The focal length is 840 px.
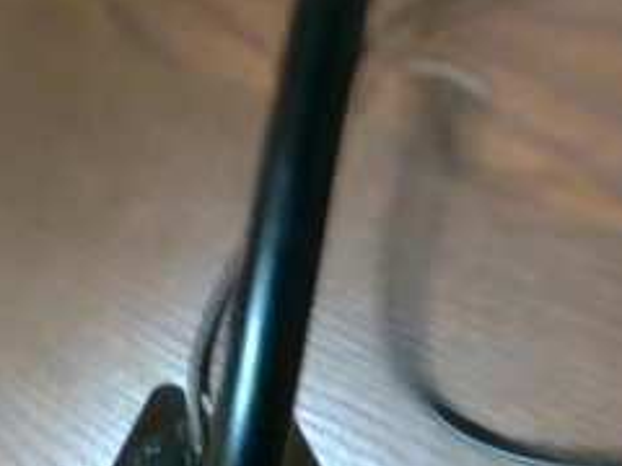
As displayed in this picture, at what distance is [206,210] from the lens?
292 millimetres

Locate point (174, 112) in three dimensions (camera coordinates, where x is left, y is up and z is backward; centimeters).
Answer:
(4.9, 4.3, -29.7)

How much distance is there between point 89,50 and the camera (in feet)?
1.009

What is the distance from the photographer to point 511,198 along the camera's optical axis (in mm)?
266

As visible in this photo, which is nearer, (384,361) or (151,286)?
(384,361)

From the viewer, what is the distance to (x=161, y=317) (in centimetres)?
29.3

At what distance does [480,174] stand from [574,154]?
27mm

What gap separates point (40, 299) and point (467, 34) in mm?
177

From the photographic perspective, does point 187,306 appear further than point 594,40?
Yes

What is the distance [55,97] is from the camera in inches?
12.20

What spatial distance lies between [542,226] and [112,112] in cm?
15.3

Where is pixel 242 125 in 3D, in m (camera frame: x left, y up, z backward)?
(0.024, 0.037, -0.290)

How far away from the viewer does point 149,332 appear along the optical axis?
0.294 meters

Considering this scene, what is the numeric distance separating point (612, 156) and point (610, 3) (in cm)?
4.7

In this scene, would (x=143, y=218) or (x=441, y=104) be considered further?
(x=143, y=218)

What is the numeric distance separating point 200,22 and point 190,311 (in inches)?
4.07

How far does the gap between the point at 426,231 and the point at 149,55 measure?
11.8 cm

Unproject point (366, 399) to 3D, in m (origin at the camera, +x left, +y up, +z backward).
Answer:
(-0.016, -0.052, -0.273)

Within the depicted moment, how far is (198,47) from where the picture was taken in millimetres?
296

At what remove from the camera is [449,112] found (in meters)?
0.273

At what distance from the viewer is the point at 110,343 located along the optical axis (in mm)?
297
